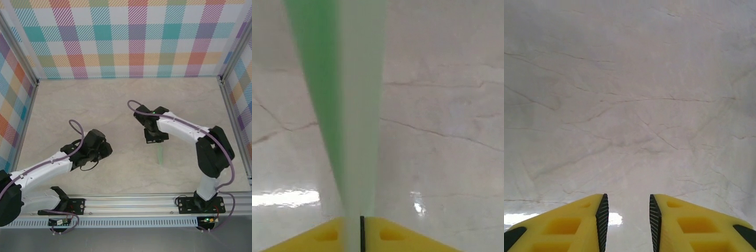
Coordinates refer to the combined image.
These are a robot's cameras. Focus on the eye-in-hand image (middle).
### What distance is the paper plane seen at column 339, row 68 from the camera at?
Estimated at 15.2 cm.

### Please tell me the depth of point column 464, row 22 as seen from the camera.
Its depth is about 16.0 cm.

### Guess how far point column 417, row 177 is from the lens.
Roughly 17.9 cm from the viewpoint.

### How far does point column 417, row 177 sit from the paper plane seen at column 339, row 68?
6.9 cm

### Could you figure out which of point column 384, row 185 and point column 331, row 56 is farther away?
That's point column 384, row 185.

